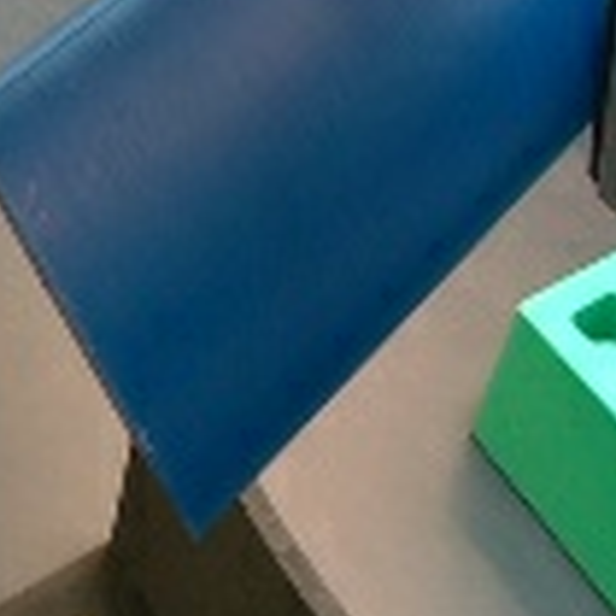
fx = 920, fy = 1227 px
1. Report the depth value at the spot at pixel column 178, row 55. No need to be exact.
approx. 10 cm
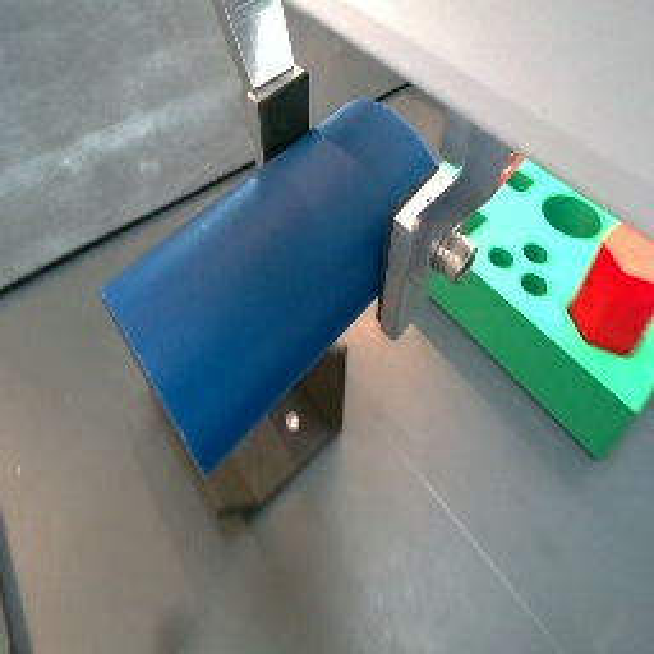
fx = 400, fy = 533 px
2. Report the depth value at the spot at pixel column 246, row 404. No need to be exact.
approx. 12 cm
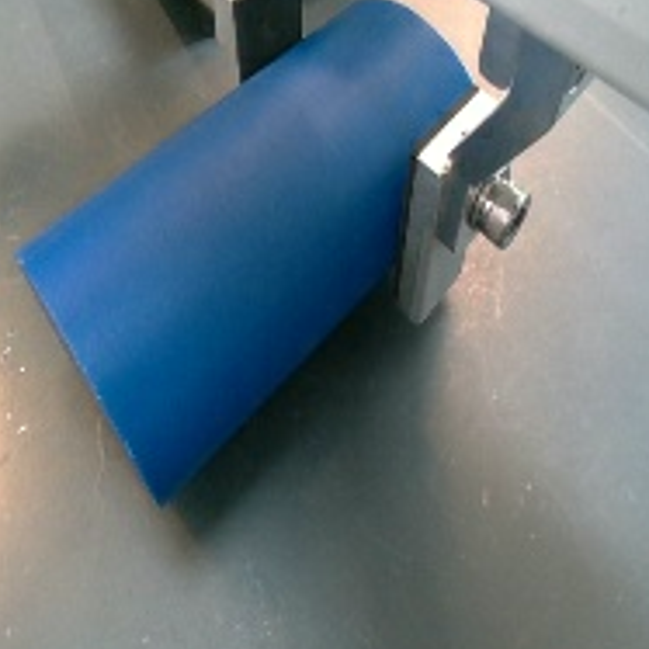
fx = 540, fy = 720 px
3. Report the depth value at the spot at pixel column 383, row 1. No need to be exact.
approx. 15 cm
